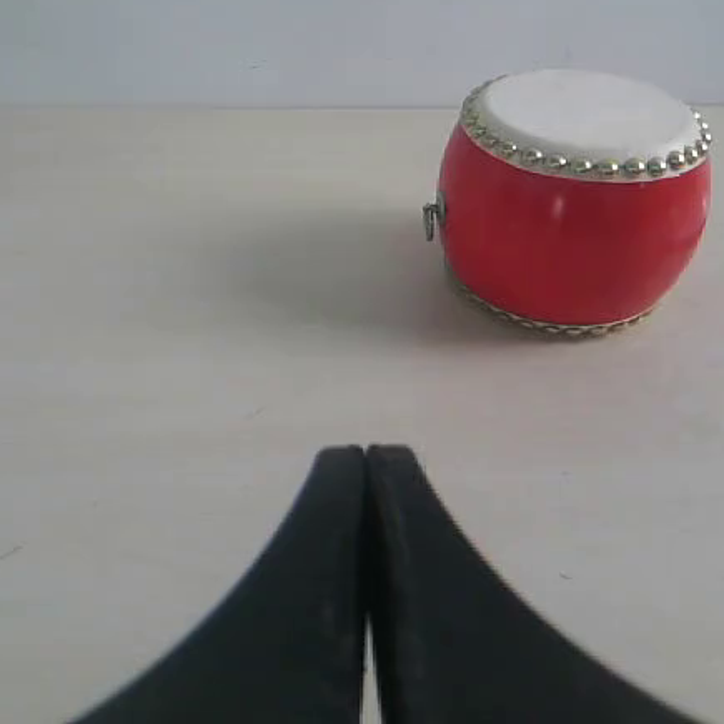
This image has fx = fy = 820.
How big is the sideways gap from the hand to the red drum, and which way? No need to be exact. right by 98 millimeters
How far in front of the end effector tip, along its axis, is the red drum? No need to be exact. 264 millimeters
